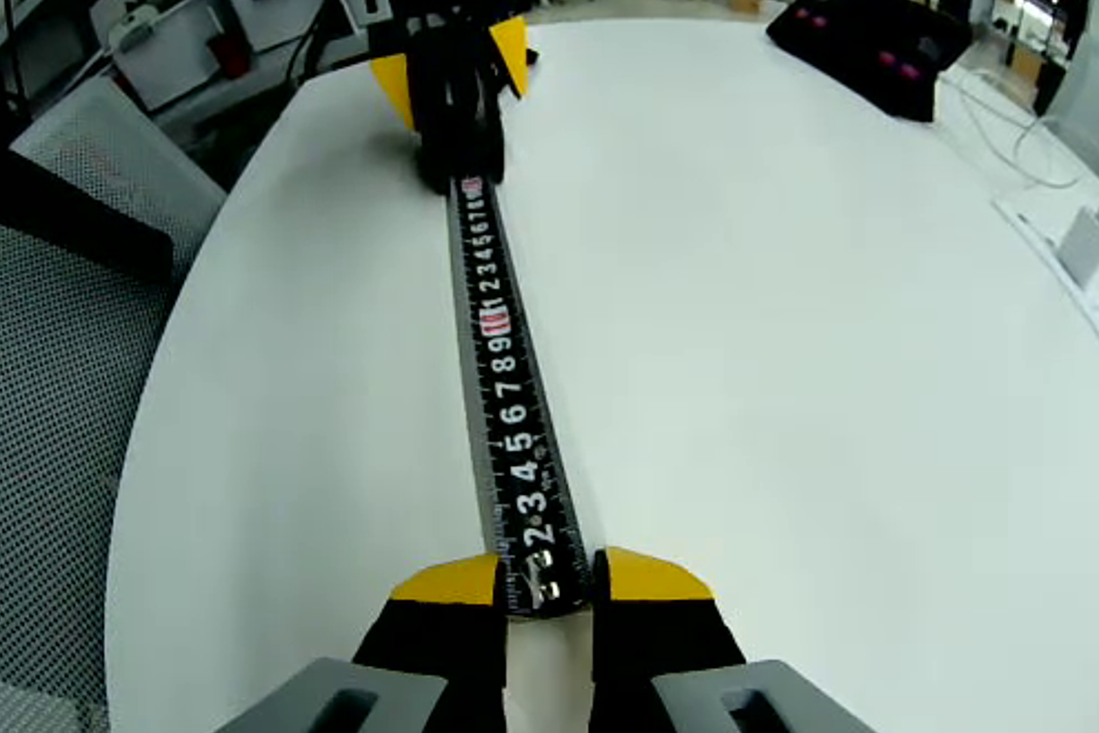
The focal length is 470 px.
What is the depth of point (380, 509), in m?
0.139
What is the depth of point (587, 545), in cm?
12.9
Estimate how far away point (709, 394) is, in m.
0.160
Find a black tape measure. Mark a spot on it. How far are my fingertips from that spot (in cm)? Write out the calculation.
Where the fingertips would meet: pixel (564, 539), depth ≈ 12.5 cm
Black tape measure: pixel (518, 467), depth ≈ 13.7 cm
Ahead = object depth − fingertip depth = 13.7 − 12.5 = 1.2 cm
Right of the fingertips ≈ -1.4 cm
Down from the fingertips ≈ -1.9 cm
Distance = √(ahead² + right² + down²) = √(1.2² + (-1.4)² + (-1.9)²) = 2.6 cm
